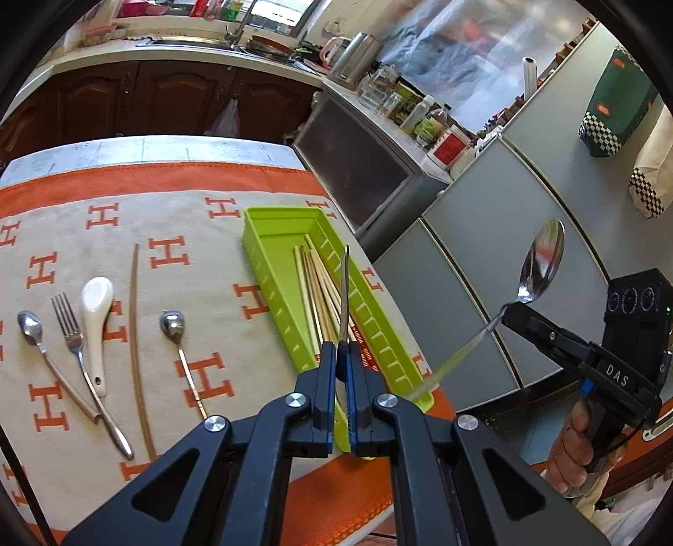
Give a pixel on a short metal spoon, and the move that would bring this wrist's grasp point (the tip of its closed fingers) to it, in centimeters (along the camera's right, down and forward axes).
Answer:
[173, 326], offset (-15.3, 0.6, 8.0)

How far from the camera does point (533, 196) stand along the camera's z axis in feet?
1.441

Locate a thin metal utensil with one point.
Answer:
[346,290]

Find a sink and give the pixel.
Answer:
(236, 42)

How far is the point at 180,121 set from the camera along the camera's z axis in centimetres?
68.3

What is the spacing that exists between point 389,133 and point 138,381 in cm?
82.5

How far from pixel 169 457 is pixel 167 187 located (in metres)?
0.361

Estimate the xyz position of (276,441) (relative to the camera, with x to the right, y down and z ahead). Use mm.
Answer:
(-16, 43, 60)

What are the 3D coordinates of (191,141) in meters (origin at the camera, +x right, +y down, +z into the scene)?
(-0.272, -0.272, 0.380)

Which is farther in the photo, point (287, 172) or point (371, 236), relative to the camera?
point (371, 236)

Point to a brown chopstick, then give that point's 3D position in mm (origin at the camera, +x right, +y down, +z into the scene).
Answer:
[133,329], at (-191, 42, 189)

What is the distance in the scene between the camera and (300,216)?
1.146 feet

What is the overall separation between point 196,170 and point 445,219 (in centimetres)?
59.2

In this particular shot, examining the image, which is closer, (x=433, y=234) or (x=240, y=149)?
(x=240, y=149)

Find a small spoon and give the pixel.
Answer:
(30, 332)

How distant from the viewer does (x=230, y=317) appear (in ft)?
0.829

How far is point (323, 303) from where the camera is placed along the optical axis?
31.9 cm

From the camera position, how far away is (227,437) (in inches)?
2.48

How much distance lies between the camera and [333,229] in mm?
346

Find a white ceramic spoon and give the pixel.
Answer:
[96, 311]

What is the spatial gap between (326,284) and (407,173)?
1.680 feet

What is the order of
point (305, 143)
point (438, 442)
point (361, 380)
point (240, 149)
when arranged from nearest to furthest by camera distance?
1. point (438, 442)
2. point (361, 380)
3. point (240, 149)
4. point (305, 143)

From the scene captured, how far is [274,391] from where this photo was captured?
23.3cm
